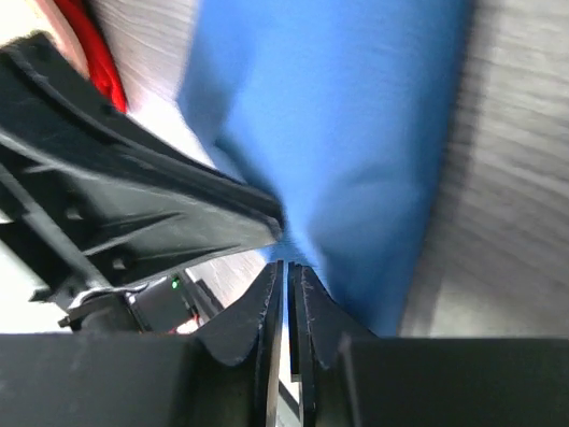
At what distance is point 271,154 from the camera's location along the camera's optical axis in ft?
0.502

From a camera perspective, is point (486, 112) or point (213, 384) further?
point (486, 112)

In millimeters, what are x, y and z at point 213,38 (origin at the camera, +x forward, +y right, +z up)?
(156, -26, 64)

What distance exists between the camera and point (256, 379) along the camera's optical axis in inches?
3.16

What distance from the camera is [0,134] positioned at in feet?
0.469

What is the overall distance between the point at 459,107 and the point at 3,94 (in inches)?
5.84

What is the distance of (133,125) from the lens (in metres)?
0.175

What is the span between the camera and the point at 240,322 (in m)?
0.090

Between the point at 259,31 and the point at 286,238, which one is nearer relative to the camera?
the point at 259,31

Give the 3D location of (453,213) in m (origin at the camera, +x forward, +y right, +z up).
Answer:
(0.095, 0.039, 0.000)

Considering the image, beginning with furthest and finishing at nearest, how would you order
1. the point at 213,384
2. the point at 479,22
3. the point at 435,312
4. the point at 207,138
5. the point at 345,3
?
the point at 207,138 > the point at 435,312 > the point at 345,3 > the point at 479,22 > the point at 213,384

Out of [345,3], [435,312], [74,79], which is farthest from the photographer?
[74,79]

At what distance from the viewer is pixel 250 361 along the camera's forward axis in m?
0.071

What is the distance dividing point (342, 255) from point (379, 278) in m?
0.016

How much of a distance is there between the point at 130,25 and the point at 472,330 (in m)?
0.240

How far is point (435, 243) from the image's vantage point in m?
0.105

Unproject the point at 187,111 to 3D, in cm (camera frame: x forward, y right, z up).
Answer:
(21.8, -5.0, 5.2)

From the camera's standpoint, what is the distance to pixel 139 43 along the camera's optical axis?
24.8cm

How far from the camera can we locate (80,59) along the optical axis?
295 mm

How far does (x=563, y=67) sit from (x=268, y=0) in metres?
0.079

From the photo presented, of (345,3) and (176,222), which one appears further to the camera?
(176,222)

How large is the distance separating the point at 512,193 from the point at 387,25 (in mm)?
41

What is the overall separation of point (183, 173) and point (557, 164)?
129 mm
